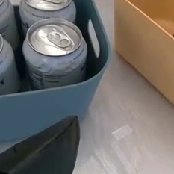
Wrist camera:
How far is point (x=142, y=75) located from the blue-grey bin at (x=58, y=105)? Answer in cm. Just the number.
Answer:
19.1
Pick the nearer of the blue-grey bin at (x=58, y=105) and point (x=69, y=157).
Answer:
point (x=69, y=157)
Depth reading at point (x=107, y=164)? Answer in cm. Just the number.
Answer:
31.2
